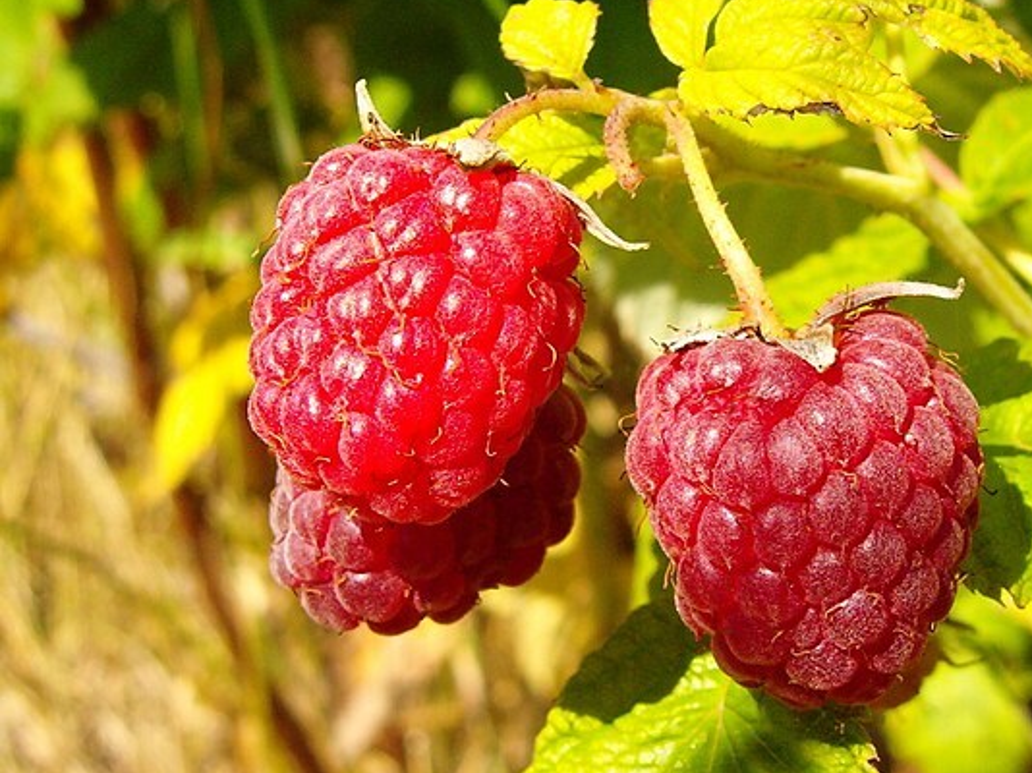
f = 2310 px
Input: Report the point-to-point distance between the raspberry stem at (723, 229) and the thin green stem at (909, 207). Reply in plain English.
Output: The segment joining the raspberry stem at (723, 229) and the thin green stem at (909, 207) has a length of 3.6 centimetres.
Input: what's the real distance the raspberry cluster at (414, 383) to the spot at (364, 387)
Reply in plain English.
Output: The actual distance between the raspberry cluster at (414, 383) and the spot at (364, 387) is close to 0.3 centimetres.
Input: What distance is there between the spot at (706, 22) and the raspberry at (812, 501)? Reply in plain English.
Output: The Euclidean distance from the spot at (706, 22) to the raspberry at (812, 501) measures 3.3 centimetres.
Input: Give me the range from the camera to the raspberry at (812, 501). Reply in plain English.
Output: Seen from the camera, the raspberry at (812, 501) lies at a depth of 12.7 centimetres.
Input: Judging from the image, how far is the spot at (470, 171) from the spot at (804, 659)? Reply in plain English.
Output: distance from the spot at (470, 171) to the spot at (804, 659) is roughly 3.3 centimetres
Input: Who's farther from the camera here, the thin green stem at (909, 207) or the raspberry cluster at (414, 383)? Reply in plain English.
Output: Seen from the camera, of the thin green stem at (909, 207) and the raspberry cluster at (414, 383) the further one is the thin green stem.
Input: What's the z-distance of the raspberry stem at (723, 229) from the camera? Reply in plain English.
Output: Measured from the camera, the raspberry stem at (723, 229) is 12.9 centimetres away.
